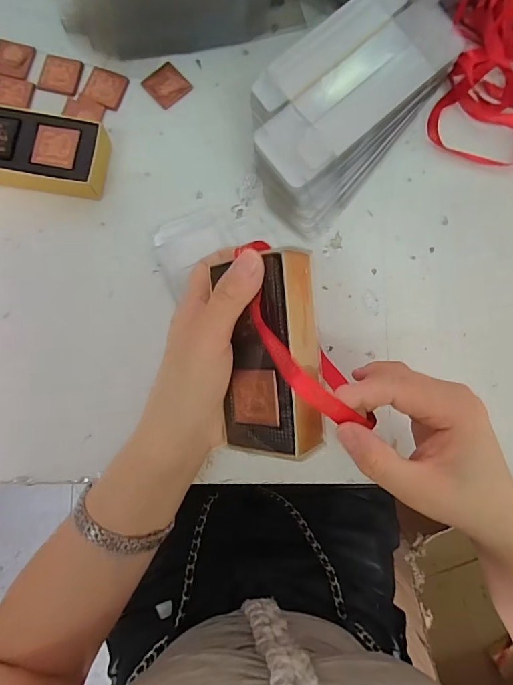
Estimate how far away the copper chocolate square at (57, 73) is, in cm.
37.0
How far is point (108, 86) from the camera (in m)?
0.367
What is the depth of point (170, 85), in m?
0.367
